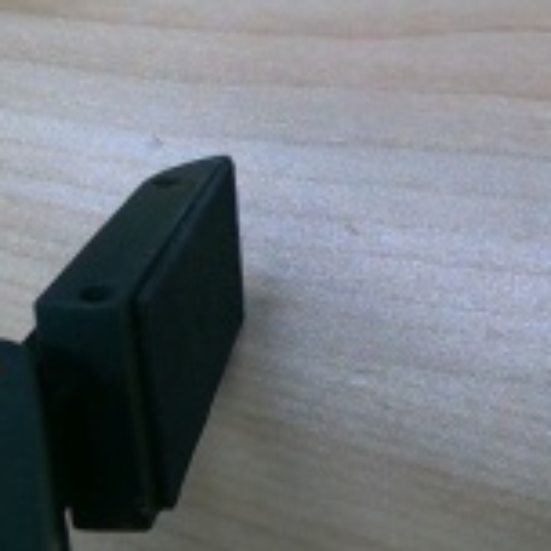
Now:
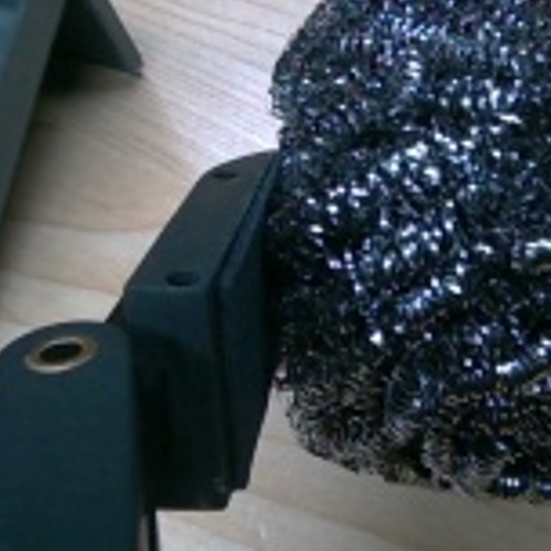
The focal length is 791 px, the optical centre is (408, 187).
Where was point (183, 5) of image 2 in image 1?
out of view
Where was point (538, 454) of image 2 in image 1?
out of view
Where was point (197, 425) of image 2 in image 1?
on the gripper
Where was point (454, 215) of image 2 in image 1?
out of view
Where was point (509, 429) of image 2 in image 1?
out of view
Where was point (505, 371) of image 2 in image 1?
out of view
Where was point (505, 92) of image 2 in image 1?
out of view
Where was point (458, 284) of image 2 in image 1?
out of view
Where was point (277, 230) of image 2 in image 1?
on the gripper
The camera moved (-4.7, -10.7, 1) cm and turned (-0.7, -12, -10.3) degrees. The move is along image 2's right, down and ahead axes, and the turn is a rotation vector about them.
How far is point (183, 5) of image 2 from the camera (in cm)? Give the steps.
Same point in image 1: out of view, so can't triangulate
Estimated depth: about 20.3 cm
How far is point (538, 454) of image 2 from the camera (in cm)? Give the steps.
Same point in image 1: out of view, so can't triangulate
Estimated depth: about 8.1 cm
